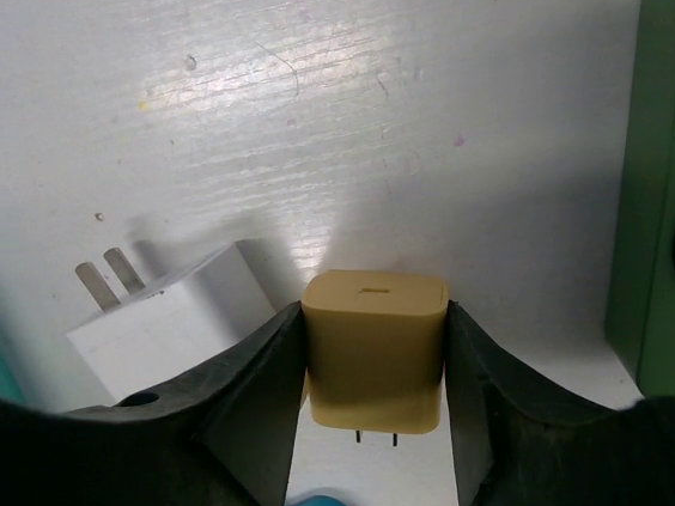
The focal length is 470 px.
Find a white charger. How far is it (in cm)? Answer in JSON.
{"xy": [182, 319], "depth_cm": 13.3}
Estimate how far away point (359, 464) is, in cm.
18.3
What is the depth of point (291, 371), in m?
0.110
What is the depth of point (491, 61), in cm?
12.6
